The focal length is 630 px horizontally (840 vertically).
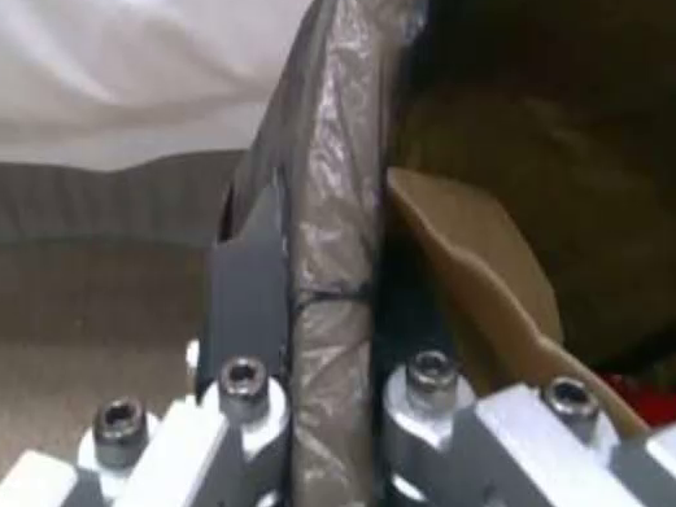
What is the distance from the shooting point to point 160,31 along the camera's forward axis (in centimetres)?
38.7

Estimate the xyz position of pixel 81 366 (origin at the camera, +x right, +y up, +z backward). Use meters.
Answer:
(-0.269, -0.089, -0.636)

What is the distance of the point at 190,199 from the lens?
667mm

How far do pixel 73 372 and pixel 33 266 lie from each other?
0.413 ft

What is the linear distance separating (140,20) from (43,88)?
8.7 cm

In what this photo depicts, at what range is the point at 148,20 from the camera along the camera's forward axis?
1.251 feet

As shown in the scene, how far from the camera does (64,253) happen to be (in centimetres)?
69.7

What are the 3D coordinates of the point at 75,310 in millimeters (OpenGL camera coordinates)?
(-289, -48, -666)

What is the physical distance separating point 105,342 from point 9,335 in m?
0.109

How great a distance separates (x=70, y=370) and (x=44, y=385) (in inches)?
1.11

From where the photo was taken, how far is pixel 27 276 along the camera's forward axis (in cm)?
68.1

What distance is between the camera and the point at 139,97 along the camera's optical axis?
0.419m

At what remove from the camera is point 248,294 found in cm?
11.4

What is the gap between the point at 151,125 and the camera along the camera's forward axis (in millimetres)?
443

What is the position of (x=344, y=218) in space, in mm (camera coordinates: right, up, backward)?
(1, 5, -110)

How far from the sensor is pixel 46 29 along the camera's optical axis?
38.0cm
